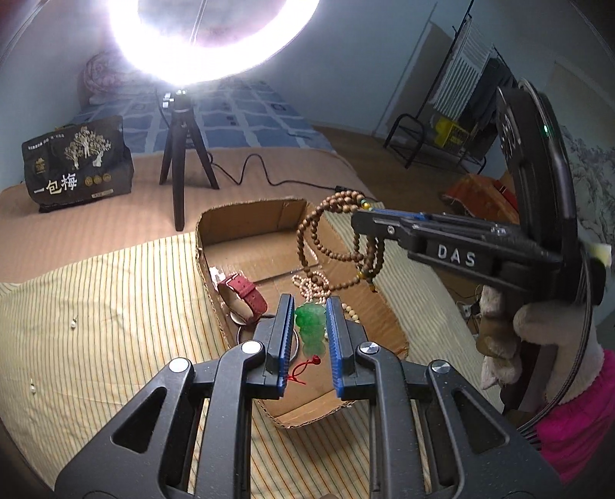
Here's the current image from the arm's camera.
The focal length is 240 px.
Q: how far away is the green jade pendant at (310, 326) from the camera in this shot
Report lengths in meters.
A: 0.115 meters
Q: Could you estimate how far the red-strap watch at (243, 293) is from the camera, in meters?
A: 0.217 meters
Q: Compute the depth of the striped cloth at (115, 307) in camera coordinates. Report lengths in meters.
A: 0.207 meters
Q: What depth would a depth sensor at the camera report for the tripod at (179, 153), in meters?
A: 0.276 meters
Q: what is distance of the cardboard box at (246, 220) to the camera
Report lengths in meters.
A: 0.319 meters
